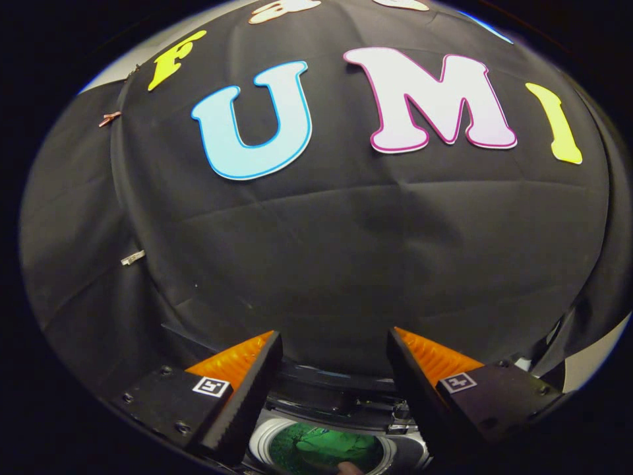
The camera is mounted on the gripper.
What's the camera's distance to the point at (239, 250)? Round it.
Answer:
0.58 metres.
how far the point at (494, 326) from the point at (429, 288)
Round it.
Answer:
0.33 metres.
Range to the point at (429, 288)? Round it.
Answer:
0.48 metres.
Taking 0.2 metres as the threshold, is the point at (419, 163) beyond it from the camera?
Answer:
Yes.
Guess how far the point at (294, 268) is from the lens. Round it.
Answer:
0.56 metres.
